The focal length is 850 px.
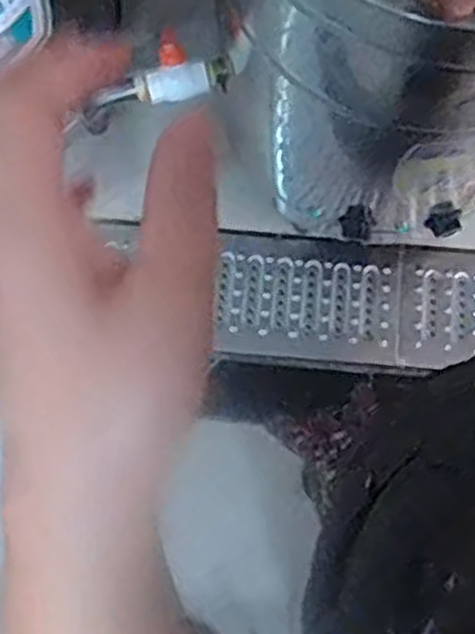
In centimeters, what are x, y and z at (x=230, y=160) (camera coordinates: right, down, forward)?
(-1.1, -26.3, 139.4)

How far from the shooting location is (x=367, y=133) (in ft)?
3.895

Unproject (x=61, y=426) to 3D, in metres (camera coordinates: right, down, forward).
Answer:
(-0.042, 0.026, 0.213)

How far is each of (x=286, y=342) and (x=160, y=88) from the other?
492mm

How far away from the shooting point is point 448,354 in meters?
1.396

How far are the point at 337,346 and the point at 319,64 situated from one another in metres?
0.508

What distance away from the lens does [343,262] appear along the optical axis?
142.3 centimetres

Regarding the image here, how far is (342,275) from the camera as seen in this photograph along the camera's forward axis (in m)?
1.423

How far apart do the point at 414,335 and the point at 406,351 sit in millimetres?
29

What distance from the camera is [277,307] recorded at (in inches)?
55.58

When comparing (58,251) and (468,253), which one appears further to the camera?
(468,253)

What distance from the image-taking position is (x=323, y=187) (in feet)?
4.067

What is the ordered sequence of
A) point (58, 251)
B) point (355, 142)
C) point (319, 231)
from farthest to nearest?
point (319, 231) → point (355, 142) → point (58, 251)

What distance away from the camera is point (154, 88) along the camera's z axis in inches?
43.23

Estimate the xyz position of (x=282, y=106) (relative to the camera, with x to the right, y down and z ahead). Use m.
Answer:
(0.066, -0.308, 1.198)

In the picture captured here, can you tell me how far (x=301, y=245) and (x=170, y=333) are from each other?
123.9 cm

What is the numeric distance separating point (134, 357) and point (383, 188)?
1.073m

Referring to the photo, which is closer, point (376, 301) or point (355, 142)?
point (355, 142)

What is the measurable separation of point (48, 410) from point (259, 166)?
1.204 m

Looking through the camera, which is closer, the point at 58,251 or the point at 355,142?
the point at 58,251

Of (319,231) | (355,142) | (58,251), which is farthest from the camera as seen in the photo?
(319,231)

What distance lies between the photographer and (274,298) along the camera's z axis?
55.65 inches

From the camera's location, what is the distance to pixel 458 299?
1.409 meters
